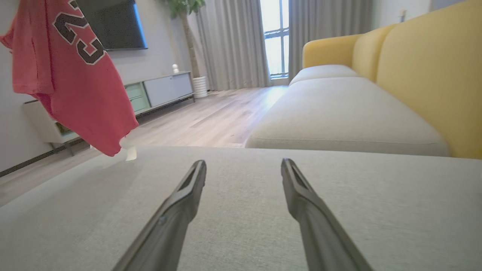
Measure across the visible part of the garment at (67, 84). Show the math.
Physical size ~ 14.8 cm
Opposite edges: (40, 101), (110, 59)
Apparent size = sqrt((110 - 40)**2 + (101 - 59)**2) = 82 px
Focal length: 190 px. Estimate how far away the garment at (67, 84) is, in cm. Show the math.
Depth = focal length * physical size / apparent size = 190 * 14.8 / 82 = 34.3 cm
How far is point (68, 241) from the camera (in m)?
0.25
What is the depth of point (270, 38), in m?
3.44
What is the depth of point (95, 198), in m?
0.33
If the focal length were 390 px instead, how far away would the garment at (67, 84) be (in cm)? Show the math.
Depth = focal length * physical size / apparent size = 390 * 14.8 / 82 = 70.4 cm
